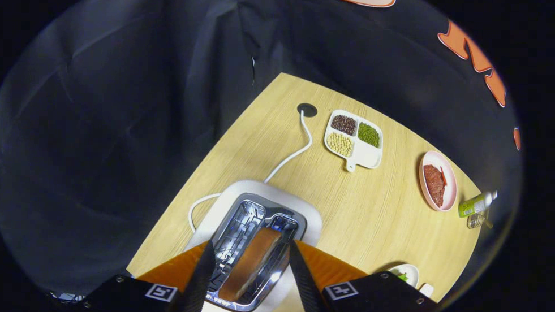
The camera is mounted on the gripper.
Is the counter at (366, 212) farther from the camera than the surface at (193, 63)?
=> nope
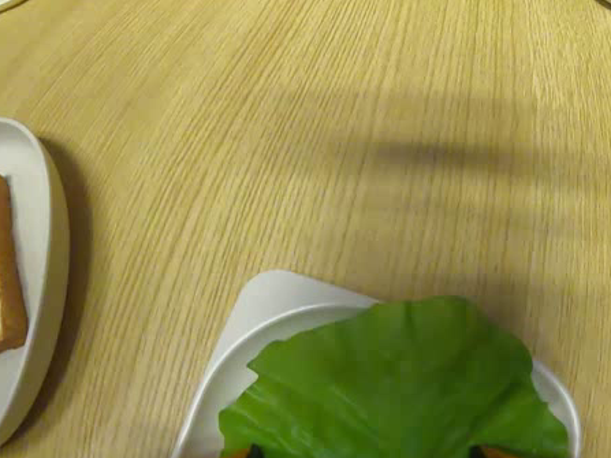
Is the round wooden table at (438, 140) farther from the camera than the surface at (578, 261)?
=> yep
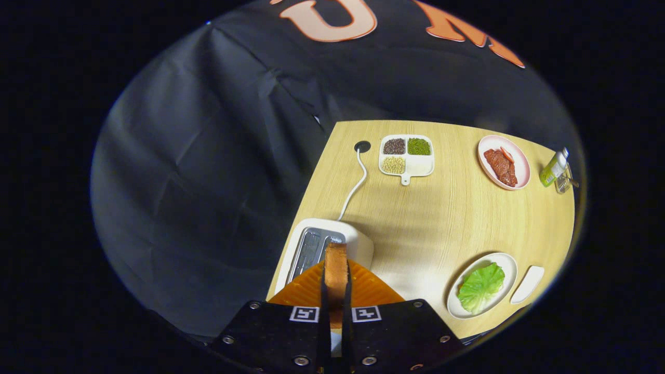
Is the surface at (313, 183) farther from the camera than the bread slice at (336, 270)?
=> yep
